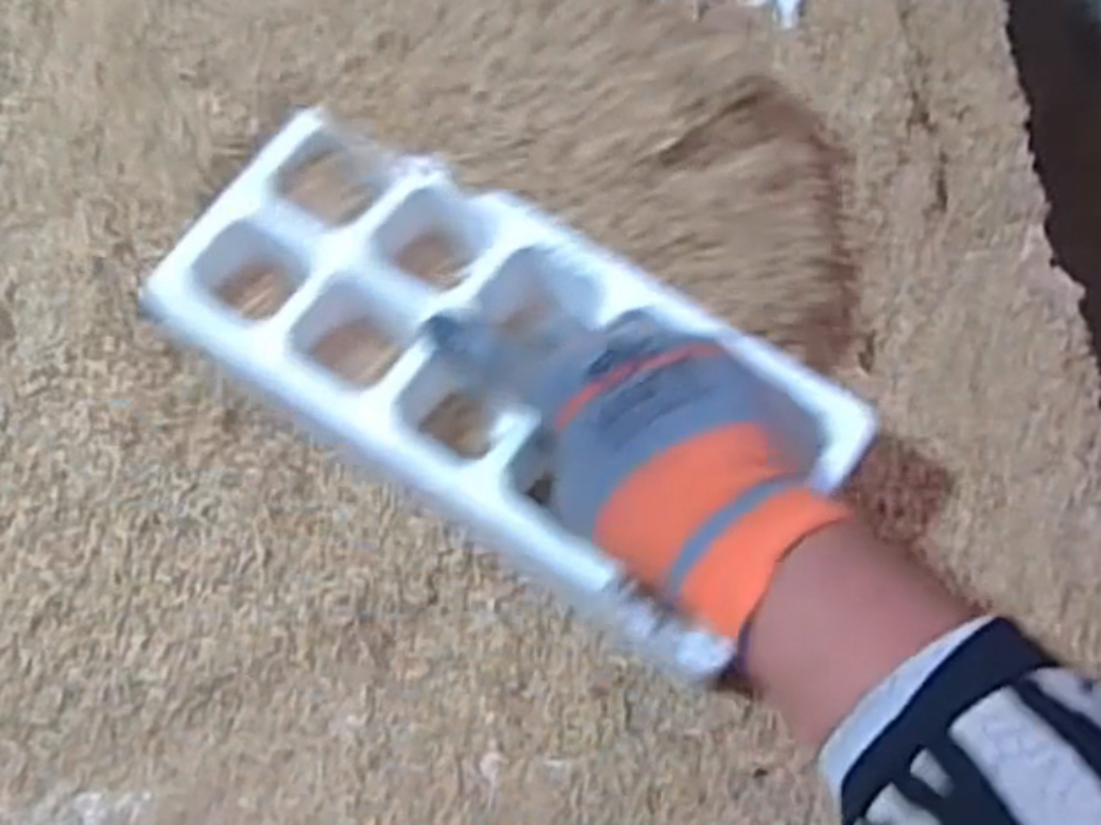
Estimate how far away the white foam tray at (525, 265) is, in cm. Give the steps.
Edge pixels: (146, 277), (734, 656)
Actual span ≈ 30.7 cm
Span in pixels = sqrt((734 - 146)^2 + (656 - 277)^2) = 700 px
Focal length ≈ 1160 px
Depth = focal length * actual span / span in pixels = 1160 * 30.7 / 700 = 50.9 cm
